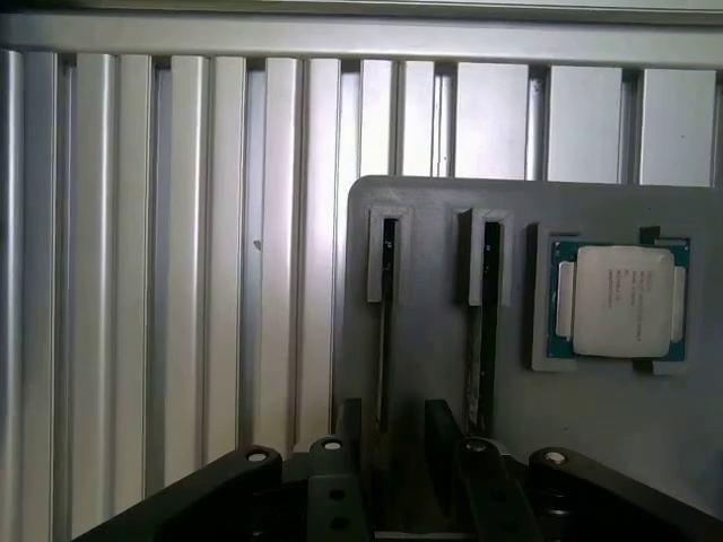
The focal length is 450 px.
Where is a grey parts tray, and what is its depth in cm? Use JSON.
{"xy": [646, 418], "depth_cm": 18.2}
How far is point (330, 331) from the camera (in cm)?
19.4
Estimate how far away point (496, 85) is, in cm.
18.9
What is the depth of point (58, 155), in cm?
19.3
